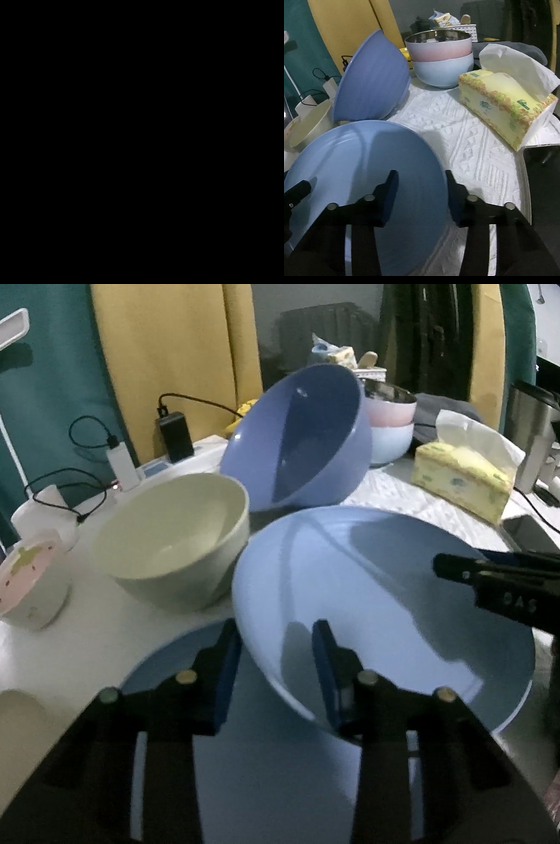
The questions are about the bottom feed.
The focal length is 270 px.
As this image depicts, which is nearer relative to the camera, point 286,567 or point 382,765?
point 382,765

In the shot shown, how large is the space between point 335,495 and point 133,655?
19.8cm

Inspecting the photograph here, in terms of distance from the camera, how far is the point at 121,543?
18.6cm

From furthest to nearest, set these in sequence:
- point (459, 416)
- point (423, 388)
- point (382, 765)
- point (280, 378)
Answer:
1. point (423, 388)
2. point (280, 378)
3. point (459, 416)
4. point (382, 765)

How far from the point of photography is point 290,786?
10.2 centimetres

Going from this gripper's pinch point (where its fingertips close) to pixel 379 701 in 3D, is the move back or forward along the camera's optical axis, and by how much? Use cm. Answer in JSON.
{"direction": "back", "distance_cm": 6.5}

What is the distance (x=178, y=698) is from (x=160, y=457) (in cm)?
40.1

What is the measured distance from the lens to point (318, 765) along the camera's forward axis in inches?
4.30

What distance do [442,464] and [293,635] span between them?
24.2 cm

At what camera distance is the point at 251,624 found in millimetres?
121

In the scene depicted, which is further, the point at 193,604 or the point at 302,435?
the point at 302,435

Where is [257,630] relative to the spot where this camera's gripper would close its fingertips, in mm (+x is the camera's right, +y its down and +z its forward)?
(-8, -2, -7)

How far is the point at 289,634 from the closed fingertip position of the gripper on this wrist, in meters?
0.011

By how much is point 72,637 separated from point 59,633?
21mm

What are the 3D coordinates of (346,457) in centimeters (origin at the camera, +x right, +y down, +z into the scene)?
(4.5, -7.1, 16.3)

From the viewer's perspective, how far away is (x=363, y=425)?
6.29 inches

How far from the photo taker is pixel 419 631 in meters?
0.152

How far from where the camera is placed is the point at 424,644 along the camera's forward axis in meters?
0.145

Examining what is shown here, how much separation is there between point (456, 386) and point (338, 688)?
1114 millimetres

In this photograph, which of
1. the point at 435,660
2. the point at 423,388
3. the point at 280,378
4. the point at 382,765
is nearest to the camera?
the point at 382,765

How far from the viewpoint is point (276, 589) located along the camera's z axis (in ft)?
0.515

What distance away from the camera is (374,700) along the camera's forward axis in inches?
2.61

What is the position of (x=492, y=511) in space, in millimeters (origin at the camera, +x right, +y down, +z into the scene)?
(226, -55, 209)

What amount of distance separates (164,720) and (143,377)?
1.306 ft

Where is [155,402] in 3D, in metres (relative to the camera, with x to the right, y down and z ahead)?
(-0.179, -0.235, 0.301)

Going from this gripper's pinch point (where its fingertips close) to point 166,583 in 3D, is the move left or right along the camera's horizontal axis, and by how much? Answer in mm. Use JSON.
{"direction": "left", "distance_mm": 61}
